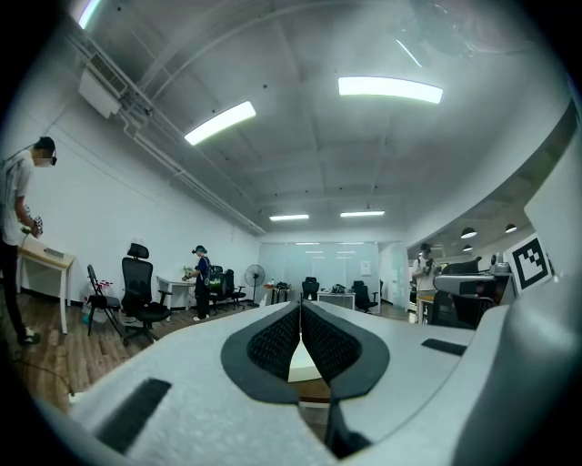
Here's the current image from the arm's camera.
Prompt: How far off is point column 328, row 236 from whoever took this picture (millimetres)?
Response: The camera is 4909 mm from point column 328, row 236.

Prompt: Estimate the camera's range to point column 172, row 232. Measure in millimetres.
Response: That's 2399 mm.

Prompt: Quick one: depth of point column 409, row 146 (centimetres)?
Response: The depth is 229.9 cm.

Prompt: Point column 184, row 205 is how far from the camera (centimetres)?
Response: Approximately 268.1 cm.

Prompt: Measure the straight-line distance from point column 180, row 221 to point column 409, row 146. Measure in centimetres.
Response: It comes to 550.2 cm.

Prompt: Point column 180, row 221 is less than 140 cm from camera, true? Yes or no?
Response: no

